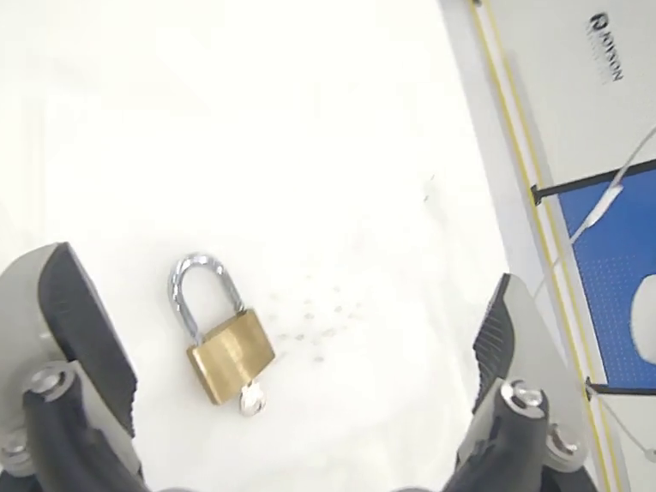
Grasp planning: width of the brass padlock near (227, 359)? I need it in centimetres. approx. 4.3 cm
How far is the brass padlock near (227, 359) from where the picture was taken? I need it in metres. approx. 0.217 m
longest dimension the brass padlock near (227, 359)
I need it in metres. approx. 0.099 m
